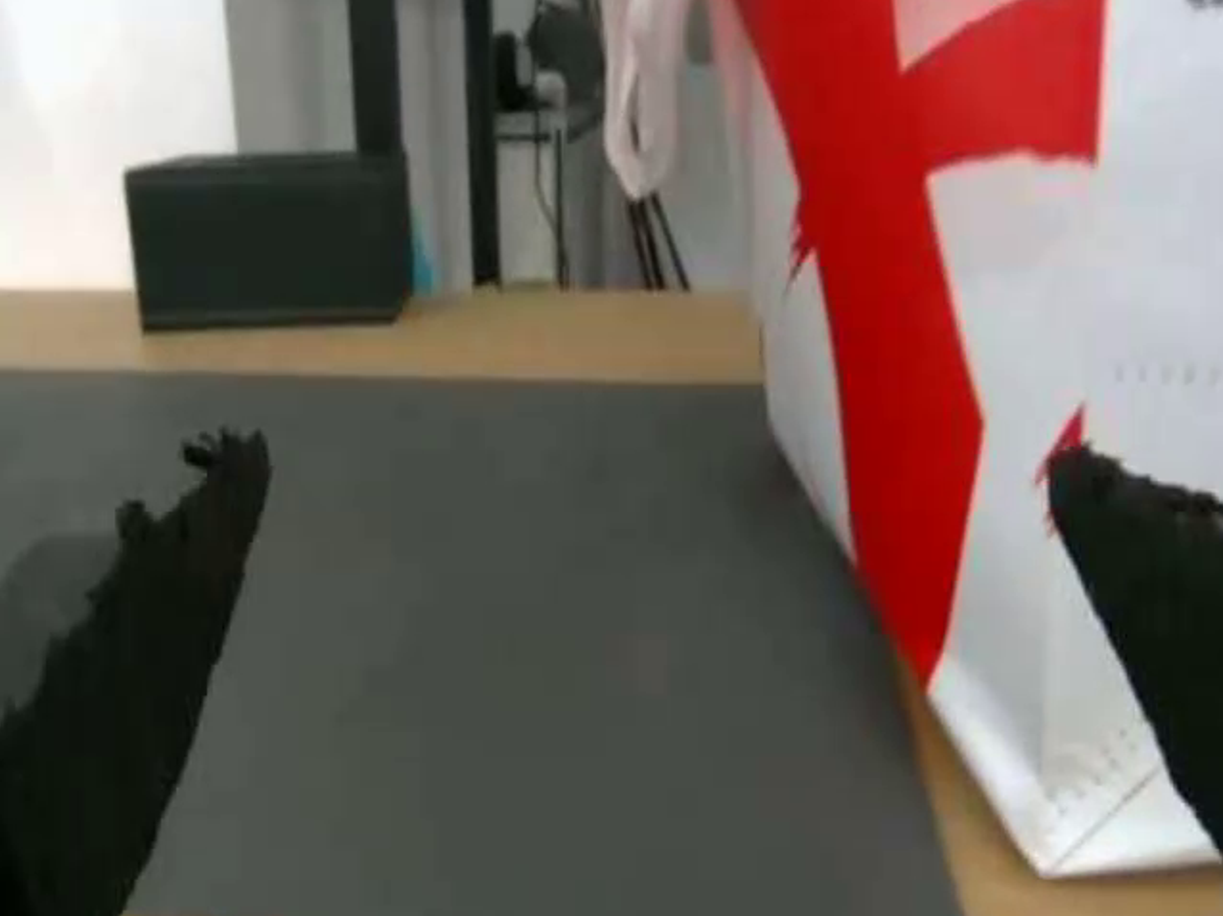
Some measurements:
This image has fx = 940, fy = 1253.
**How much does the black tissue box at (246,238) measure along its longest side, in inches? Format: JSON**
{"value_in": 8.3}

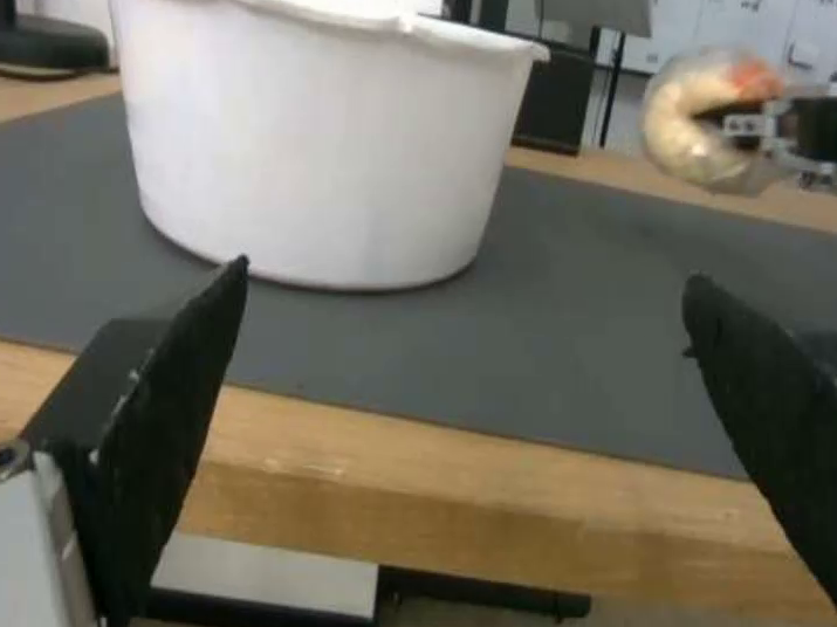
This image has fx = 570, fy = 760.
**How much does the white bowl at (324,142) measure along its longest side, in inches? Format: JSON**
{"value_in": 7.2}

